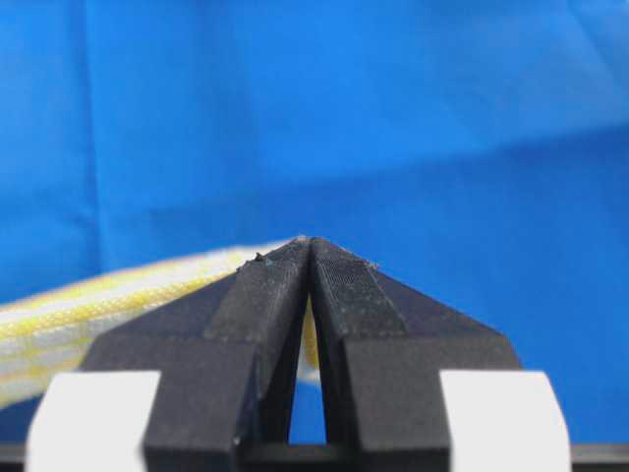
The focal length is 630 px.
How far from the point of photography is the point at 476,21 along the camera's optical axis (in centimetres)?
33.2

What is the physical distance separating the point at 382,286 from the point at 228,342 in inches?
1.48

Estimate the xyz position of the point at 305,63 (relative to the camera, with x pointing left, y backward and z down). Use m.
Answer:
(-0.001, -0.322, -0.087)

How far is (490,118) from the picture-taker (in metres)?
0.304

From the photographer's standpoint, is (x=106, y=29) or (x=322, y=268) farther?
(x=106, y=29)

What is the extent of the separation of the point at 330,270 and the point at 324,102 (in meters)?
0.194

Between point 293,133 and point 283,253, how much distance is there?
0.540 feet

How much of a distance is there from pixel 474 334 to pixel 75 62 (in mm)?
290

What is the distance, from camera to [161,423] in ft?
0.253

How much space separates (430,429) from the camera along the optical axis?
7.8 cm

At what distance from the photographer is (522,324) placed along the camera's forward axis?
25.9 centimetres

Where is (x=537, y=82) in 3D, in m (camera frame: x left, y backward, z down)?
(-0.118, -0.314, -0.076)

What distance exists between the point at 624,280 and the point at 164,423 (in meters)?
0.245

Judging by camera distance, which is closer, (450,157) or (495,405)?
(495,405)

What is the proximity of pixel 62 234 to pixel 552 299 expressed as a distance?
214 millimetres

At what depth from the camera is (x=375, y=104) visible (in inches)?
12.17

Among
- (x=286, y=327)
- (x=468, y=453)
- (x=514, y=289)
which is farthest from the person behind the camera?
(x=514, y=289)

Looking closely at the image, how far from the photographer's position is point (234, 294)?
0.374 ft

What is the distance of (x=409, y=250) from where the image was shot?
0.898ft

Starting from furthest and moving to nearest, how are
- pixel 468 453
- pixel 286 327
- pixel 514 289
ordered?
pixel 514 289 > pixel 286 327 > pixel 468 453

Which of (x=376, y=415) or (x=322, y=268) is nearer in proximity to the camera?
(x=376, y=415)

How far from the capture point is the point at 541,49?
32.3cm

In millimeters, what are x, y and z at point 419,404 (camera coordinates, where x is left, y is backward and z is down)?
(-16, -84, 23)
